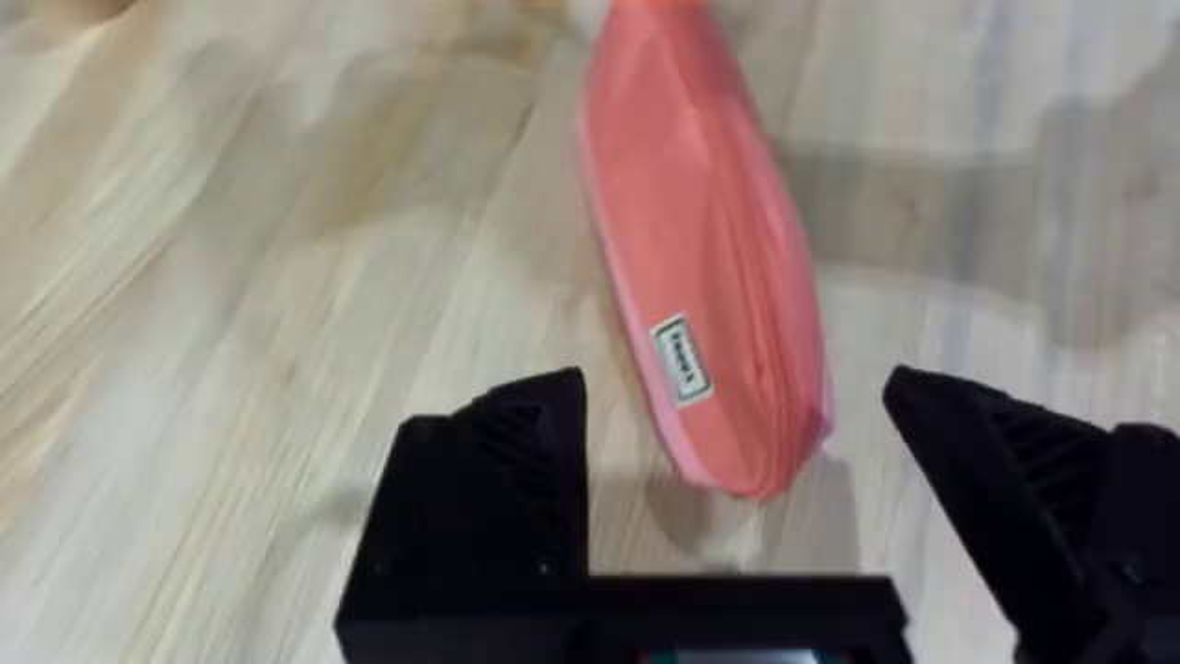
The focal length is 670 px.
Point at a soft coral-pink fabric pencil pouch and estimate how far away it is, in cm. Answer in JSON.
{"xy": [703, 237], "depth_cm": 26.3}
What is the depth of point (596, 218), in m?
0.333
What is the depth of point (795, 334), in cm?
24.2
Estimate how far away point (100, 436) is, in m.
0.300
